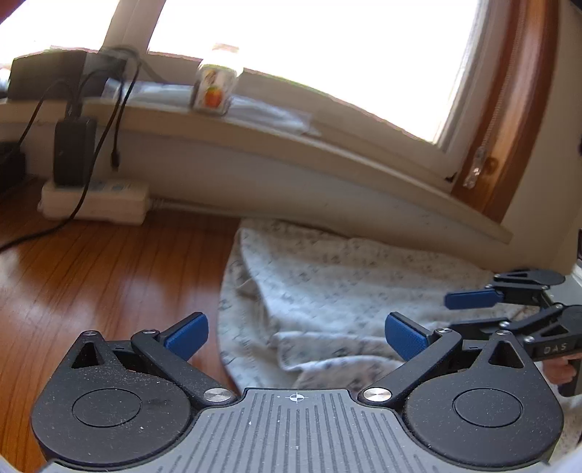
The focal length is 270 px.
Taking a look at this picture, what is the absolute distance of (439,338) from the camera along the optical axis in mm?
88

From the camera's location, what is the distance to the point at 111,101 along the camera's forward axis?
0.20 metres

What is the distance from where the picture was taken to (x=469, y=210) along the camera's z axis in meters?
0.39

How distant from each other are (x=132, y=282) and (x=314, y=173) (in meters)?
0.24

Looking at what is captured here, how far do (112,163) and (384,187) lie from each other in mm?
323

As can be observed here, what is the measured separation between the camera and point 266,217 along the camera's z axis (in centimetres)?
34.2

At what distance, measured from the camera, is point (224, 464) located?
35 millimetres

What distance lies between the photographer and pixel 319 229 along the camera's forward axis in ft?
1.24

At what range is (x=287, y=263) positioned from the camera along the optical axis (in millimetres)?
265

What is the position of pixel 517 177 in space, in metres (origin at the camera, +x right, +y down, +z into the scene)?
(0.446, -0.143, 0.401)

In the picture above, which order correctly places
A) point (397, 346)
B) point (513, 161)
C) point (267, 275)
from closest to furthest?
point (397, 346), point (267, 275), point (513, 161)

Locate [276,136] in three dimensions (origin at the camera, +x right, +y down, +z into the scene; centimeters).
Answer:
(-2.0, -11.4, 26.5)

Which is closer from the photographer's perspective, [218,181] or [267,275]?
[267,275]

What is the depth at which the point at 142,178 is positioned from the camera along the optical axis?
0.27 metres

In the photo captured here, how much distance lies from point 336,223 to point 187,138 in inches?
9.06

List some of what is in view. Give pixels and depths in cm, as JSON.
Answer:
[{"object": "patterned garment", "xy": [327, 291], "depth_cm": 25.0}]

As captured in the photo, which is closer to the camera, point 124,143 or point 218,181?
point 124,143

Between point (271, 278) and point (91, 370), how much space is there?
0.556ft
